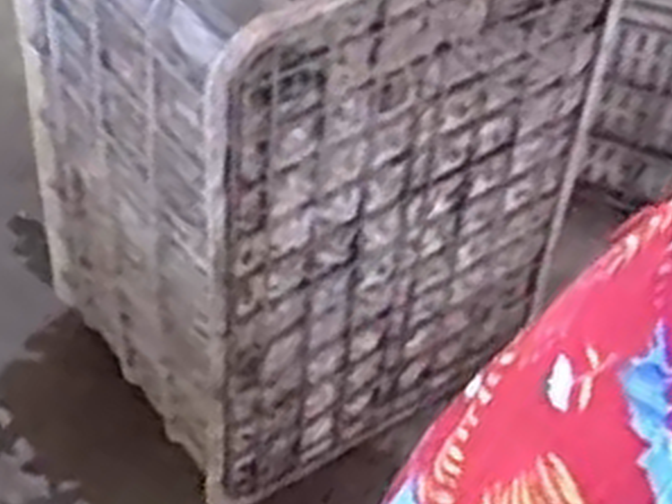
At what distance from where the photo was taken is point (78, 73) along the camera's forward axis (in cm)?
90.4

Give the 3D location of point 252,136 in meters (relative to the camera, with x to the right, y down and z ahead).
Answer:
(-0.051, -0.070, 0.762)

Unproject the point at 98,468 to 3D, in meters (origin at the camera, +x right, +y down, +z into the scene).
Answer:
(-0.202, 0.183, 1.079)

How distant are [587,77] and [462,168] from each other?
0.393 feet

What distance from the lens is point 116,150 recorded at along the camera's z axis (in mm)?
901

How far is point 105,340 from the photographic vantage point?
113.8cm

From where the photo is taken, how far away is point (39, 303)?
3.994 feet

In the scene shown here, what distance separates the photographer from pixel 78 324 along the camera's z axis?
1169 millimetres

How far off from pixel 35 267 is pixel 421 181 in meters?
0.495

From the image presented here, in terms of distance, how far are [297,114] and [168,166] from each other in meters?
0.107

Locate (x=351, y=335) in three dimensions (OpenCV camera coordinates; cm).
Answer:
(1.1, 6.3, 99.2)

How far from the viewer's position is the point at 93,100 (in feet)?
2.948

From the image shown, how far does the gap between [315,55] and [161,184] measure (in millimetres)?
167

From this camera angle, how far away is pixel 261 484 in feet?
3.497

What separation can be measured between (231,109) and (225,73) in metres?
0.031

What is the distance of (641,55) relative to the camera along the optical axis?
1218 mm

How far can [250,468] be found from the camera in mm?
1042
